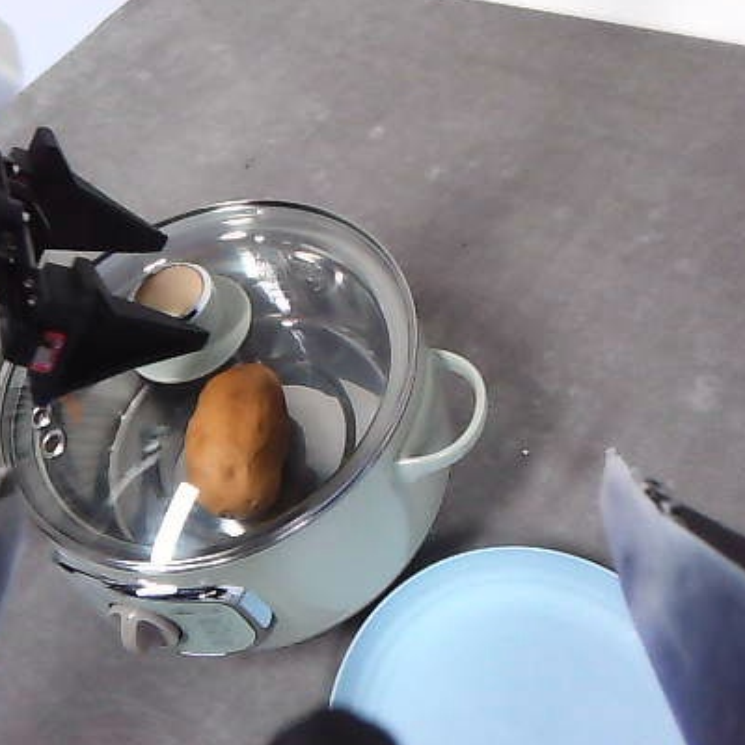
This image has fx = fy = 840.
Measured along its longest side, the potato at [239, 434] is about 91 mm.
Relative to the camera, the lid at [325, 304] sits at a depth of 529 mm.
The real-world width of the potato at [239, 434] is close to 60 mm.
Straight-line distance, the potato at [239, 434] to the plate at [509, 671]: 194 mm.
From the viewpoint of this photo, the steamer at [343, 539] is 419 mm away.
